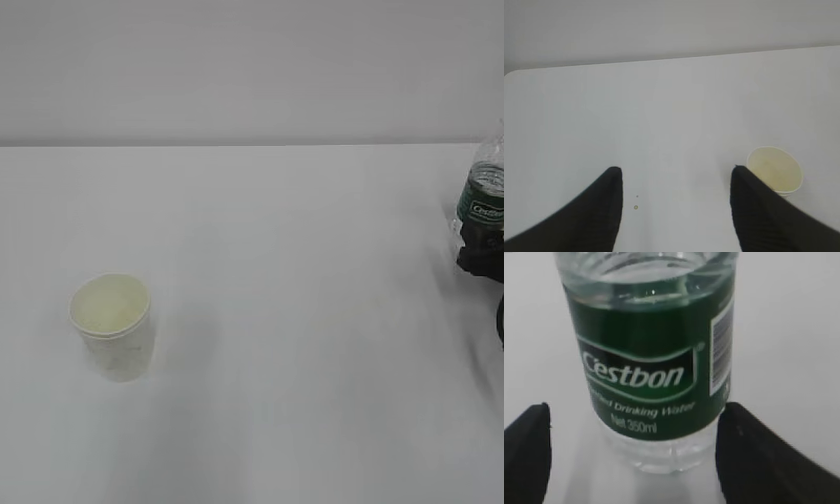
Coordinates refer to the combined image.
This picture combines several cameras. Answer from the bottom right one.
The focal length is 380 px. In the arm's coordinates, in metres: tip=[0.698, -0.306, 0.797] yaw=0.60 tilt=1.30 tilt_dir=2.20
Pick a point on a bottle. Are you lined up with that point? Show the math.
Bottle: pixel (647, 359)
Where the gripper would land, going straight down: (643, 490)
Gap right in the picture ≈ 0.007 m
Gap up in the picture ≈ 0.007 m
Picture right, in the arm's axes = (cos(yaw), sin(yaw)) = (cos(0.60), sin(0.60)) = (0.825, 0.565)
Picture up, in the arm's axes = (-sin(yaw), cos(yaw)) = (-0.565, 0.825)
Move = gap right × picture right + gap up × picture up = 0.007 × (0.825, 0.565) + 0.007 × (-0.565, 0.825) = (0.002, 0.010) m
New position = tip + move = (0.698, -0.306) + (0.002, 0.010) = (0.700, -0.296) m
Length of the move = √(0.002² + 0.010²) = 0.010 m
Lined up (within 0.02 m)? 0.010 < 0.02, so yes
